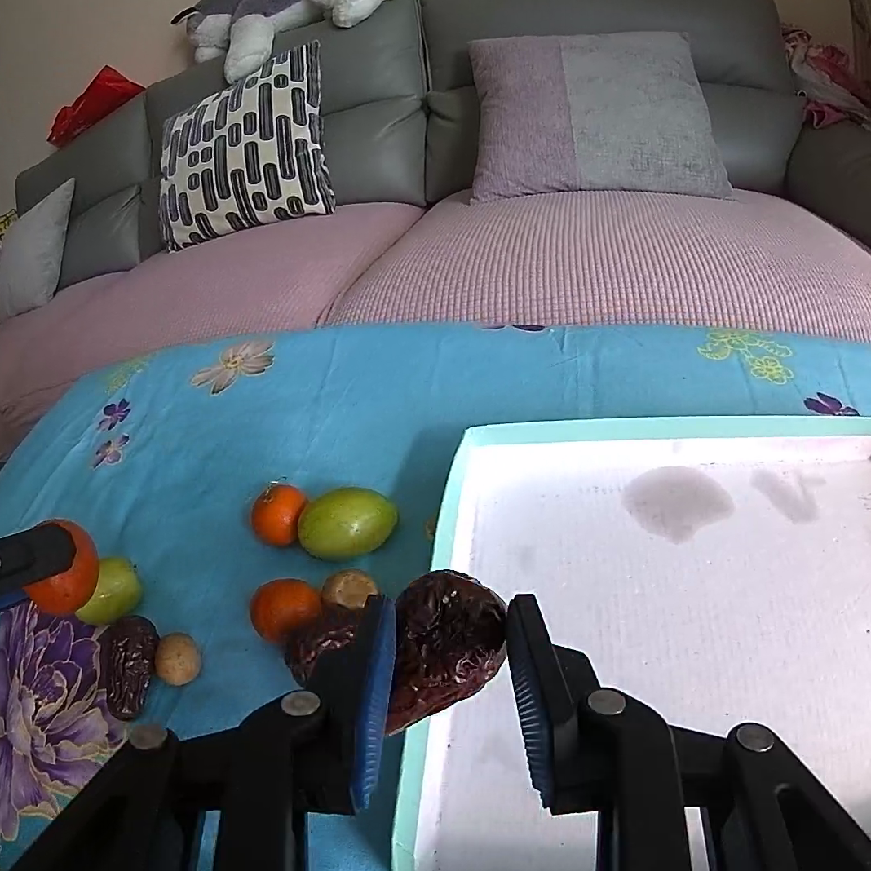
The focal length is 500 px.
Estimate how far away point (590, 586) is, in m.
0.216
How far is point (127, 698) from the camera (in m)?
0.189
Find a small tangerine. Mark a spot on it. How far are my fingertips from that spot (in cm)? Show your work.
Where the fingertips would meet: pixel (449, 618), depth ≈ 12.9 cm
Small tangerine: pixel (276, 515), depth ≈ 25.4 cm
Forward = object depth - fingertip depth = 25.4 - 12.9 = 12.5 cm
Right of the fingertips ≈ -9.0 cm
Down from the fingertips ≈ -1.8 cm
Total distance = √(forward² + right² + down²) = √(12.5² + (-9.0)² + (-1.8)²) = 15.5 cm
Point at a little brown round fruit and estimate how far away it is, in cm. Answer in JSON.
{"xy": [349, 587], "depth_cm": 22.1}
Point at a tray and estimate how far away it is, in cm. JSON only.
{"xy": [425, 736], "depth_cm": 16.0}
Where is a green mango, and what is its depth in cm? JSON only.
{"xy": [349, 523], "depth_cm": 24.1}
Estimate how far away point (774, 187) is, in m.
0.643
